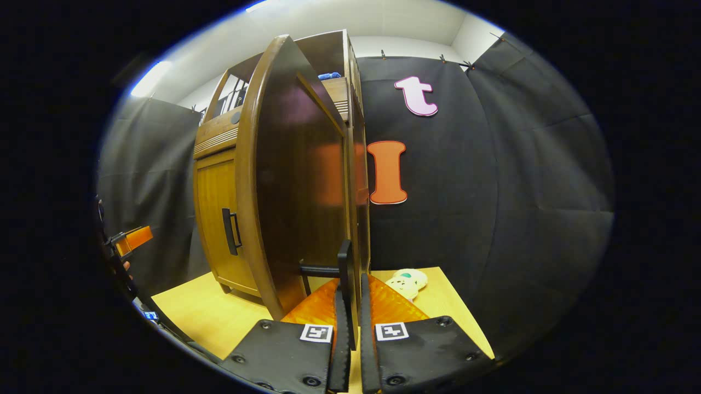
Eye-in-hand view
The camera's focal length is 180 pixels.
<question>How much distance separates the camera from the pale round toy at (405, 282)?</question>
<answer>Looks like 57.3 cm.</answer>
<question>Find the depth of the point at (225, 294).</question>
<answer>Its depth is about 53.8 cm.</answer>
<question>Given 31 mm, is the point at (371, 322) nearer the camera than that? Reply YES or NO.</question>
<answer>NO</answer>
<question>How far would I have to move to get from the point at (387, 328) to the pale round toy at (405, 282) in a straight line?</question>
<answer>Looks like 60.9 cm.</answer>
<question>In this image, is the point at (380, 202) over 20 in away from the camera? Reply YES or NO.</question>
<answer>YES</answer>
